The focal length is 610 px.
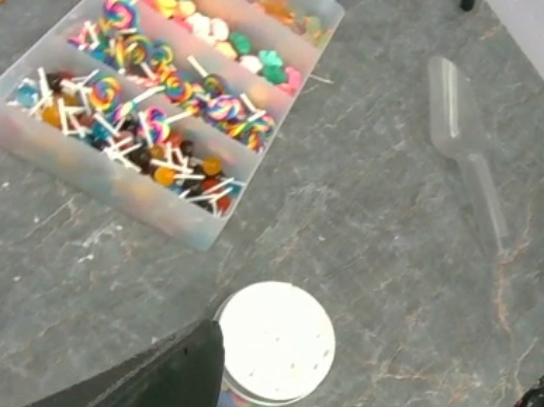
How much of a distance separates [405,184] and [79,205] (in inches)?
11.89

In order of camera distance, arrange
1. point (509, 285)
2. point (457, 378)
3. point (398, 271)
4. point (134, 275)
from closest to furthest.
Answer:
point (134, 275) → point (457, 378) → point (398, 271) → point (509, 285)

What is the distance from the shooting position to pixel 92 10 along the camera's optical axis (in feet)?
1.703

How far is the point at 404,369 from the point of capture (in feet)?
1.652

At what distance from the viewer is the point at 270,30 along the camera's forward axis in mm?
582

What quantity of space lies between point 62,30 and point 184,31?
0.296ft

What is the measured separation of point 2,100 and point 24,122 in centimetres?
1.8

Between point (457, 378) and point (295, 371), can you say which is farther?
point (457, 378)

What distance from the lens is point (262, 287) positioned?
42.2 cm

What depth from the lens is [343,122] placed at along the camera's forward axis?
2.034 feet

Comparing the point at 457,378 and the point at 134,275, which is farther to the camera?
the point at 457,378

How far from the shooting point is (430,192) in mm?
617

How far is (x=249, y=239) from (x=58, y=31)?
0.203m

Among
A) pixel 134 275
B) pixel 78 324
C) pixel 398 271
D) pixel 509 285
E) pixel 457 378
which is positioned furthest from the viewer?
pixel 509 285

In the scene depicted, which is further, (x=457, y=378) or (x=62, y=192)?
(x=457, y=378)

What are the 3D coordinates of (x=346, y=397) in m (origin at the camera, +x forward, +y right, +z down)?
(0.473, 0.059, 0.155)

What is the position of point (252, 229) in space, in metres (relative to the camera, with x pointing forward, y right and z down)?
(0.522, -0.014, 0.022)

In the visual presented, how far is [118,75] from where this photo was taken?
19.19 inches

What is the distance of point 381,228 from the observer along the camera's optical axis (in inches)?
22.52

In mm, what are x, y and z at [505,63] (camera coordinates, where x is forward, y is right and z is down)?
(783, 310, -189)

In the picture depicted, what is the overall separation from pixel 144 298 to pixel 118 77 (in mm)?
164

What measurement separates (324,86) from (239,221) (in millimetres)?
194

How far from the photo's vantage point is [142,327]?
451mm
